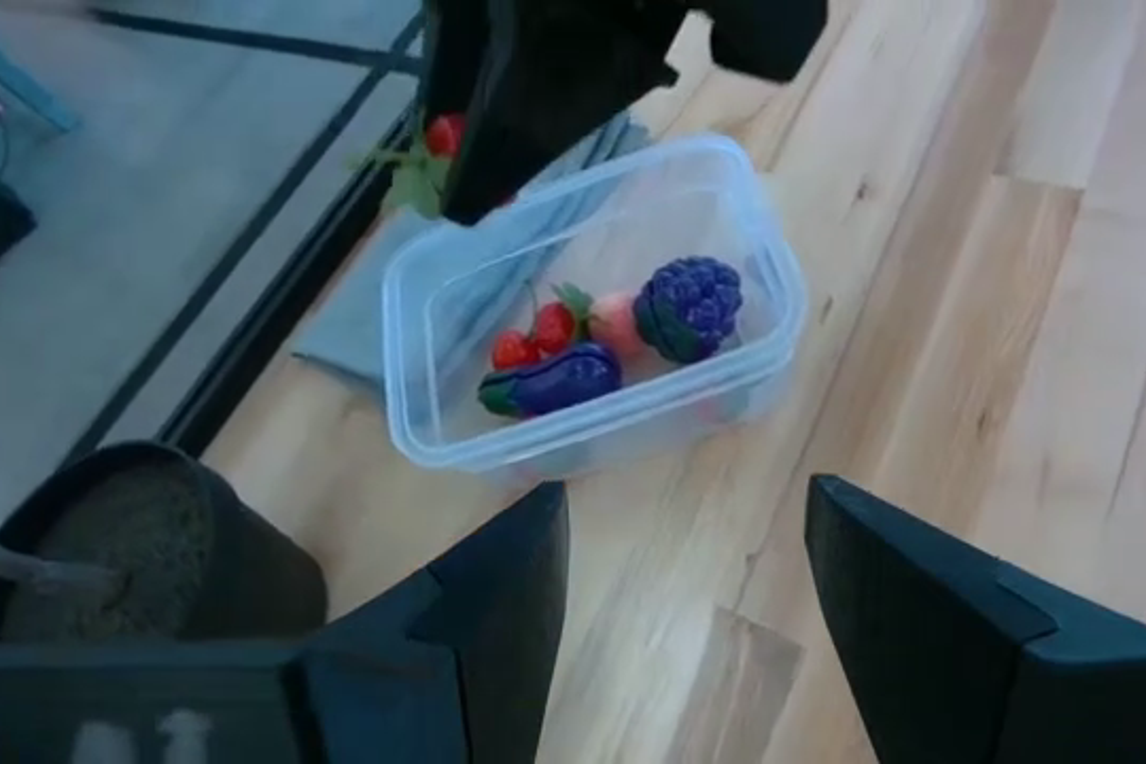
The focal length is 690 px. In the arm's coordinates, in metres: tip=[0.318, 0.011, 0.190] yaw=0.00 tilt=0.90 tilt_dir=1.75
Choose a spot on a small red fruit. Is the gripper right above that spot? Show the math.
Small red fruit: pixel (512, 351)
Going straight down, the gripper lands at: (752, 683)
Gap right in the image ~ -0.107 m
Gap up in the image ~ 0.160 m
Image right, in the arm's axes = (cos(yaw), sin(yaw)) = (cos(0.00), sin(0.00)) = (1.000, 0.000)
Image up, in the arm's axes = (-sin(yaw), cos(yaw)) = (0.000, 1.000)
Move = gap right * image right + gap up * image up = -0.107 * (1.000, 0.000) + 0.160 * (0.000, 1.000) = (-0.107, 0.160) m
Target = tip + move = (0.318, 0.011) + (-0.107, 0.160) = (0.211, 0.171) m
Distance to move = sqrt((-0.107)**2 + 0.160**2) = 0.192 m
Lined up (within 0.02 m)? 0.192 >= 0.02, so no
